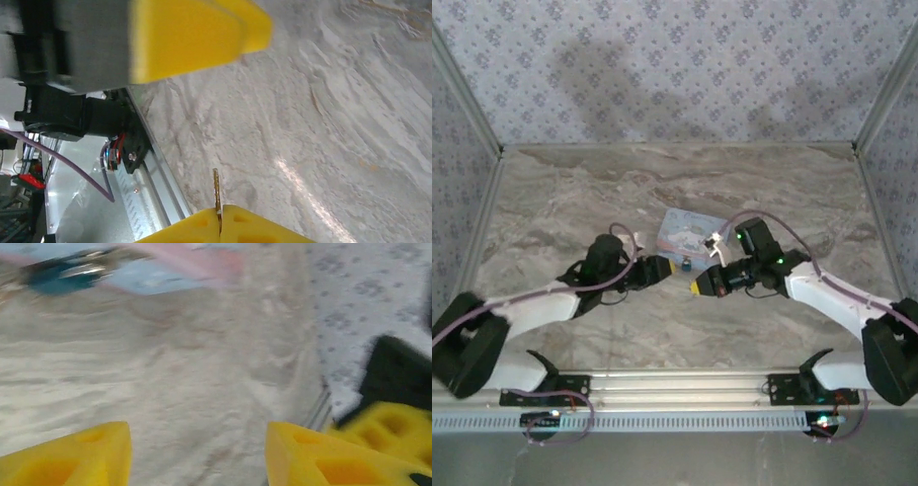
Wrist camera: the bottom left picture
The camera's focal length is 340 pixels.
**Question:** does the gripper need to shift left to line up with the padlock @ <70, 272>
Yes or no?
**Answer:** yes

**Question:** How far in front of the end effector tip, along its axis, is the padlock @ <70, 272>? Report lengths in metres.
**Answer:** 0.082 metres

